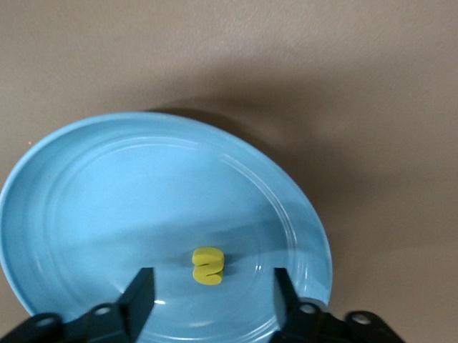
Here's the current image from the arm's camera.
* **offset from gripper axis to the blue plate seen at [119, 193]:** left by 5.6cm, up by 5.1cm
